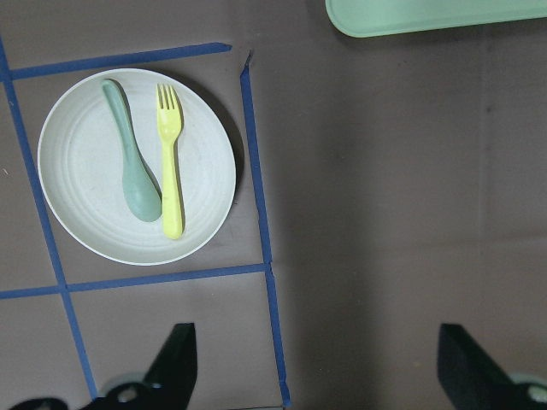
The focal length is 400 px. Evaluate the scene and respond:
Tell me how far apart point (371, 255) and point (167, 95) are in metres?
0.271

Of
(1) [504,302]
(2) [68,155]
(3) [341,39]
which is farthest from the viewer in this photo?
(1) [504,302]

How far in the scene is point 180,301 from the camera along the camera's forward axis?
45.9 cm

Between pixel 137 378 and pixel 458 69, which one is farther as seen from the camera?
pixel 137 378

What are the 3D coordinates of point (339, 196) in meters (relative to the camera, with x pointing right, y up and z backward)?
(0.063, 0.007, -0.426)

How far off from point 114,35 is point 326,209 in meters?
0.274

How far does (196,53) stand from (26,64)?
0.169 meters

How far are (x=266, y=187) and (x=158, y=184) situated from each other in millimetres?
116

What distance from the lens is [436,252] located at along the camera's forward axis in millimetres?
441

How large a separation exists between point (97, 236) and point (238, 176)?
169mm

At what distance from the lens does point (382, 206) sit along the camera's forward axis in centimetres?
42.8

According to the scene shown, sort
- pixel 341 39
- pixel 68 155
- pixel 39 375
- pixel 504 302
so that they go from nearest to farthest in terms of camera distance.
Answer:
pixel 341 39
pixel 68 155
pixel 504 302
pixel 39 375

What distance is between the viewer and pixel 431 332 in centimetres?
46.5

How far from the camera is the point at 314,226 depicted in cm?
43.4

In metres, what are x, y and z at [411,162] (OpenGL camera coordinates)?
(0.136, 0.043, -0.416)

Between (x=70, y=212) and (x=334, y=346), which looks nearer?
(x=70, y=212)

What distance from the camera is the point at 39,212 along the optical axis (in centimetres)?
43.7

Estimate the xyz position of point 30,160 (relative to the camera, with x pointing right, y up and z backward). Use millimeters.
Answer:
(-265, 46, -422)

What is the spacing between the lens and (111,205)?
0.431m

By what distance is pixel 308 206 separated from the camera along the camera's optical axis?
0.429 m

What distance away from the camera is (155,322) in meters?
0.467

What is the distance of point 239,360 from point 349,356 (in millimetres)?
130
